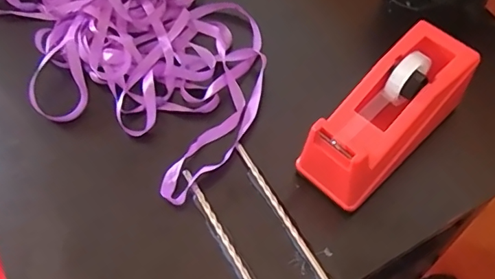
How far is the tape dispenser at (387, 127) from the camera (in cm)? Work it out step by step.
Opposite edges: (457, 40), (316, 187)
Real size: about 16.1 cm
Size in the image = sqrt((457 - 316)^2 + (187 - 40)^2) = 204 px
Focal length: about 490 px
Distance = focal length * real size / size in the image = 490 * 16.1 / 204 = 38.7 cm
